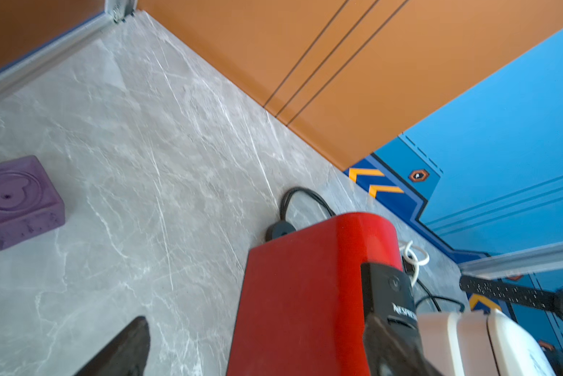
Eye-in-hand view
Q: Does reaching the red machine seen at (295, 296) mean moving the hand left or right?
A: right
Q: The purple block seen at (9, 200) right of the gripper?
A: no
Q: What advance is still needed to bring the fingertips level with the red machine seen at (295, 296)? Round it.
A: 13 cm
